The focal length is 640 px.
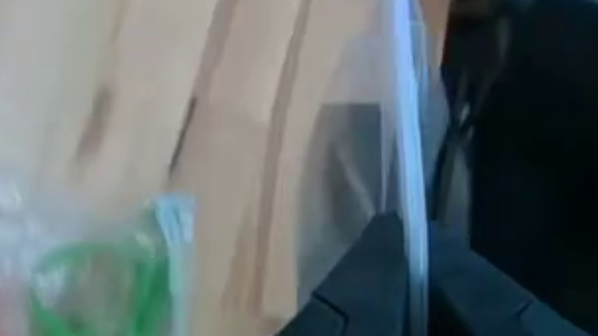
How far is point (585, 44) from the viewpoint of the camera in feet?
1.874

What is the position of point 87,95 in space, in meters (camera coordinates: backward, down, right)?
(-0.329, -0.037, -0.106)

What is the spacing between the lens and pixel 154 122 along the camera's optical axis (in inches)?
13.29

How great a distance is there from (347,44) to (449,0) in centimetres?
8.0

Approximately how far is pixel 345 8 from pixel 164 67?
0.381 feet

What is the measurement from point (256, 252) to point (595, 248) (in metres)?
0.354

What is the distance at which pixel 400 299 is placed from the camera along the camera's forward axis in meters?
0.076

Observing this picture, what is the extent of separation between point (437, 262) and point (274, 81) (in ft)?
0.938

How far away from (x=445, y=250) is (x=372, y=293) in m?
0.018

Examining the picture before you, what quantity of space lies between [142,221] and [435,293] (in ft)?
0.846

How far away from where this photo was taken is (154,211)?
1.055 ft

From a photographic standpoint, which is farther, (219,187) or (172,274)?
(219,187)

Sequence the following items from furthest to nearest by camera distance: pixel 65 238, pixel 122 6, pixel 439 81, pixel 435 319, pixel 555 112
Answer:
pixel 555 112
pixel 439 81
pixel 122 6
pixel 65 238
pixel 435 319

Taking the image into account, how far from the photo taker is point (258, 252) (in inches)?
13.56

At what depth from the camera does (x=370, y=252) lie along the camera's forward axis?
89mm

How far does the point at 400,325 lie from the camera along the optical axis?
71 mm

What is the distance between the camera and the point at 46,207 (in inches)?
12.40

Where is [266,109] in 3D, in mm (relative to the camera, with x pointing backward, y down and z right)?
(-359, -33, -17)

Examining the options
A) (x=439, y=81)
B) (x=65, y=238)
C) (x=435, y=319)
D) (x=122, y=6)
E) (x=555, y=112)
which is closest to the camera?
(x=435, y=319)

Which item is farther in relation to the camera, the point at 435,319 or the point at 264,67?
the point at 264,67

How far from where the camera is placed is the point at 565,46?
565mm

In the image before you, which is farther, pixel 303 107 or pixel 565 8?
pixel 565 8

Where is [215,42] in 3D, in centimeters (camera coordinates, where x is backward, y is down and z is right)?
(-35.5, -7.0, -4.5)
